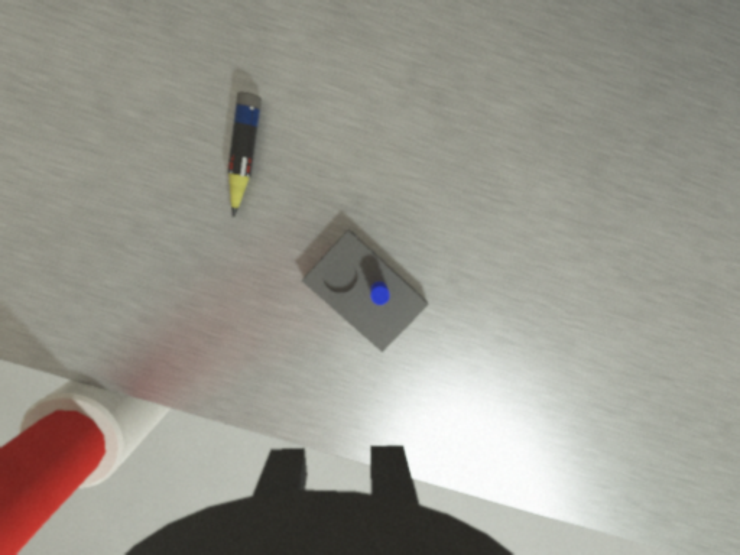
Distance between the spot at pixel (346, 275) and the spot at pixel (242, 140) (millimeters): 133
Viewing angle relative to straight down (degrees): 11
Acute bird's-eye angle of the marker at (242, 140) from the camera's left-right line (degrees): 79
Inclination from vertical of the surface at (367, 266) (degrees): 90
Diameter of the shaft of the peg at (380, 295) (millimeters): 15
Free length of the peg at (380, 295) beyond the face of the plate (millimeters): 22
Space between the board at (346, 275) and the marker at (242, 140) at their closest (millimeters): 74
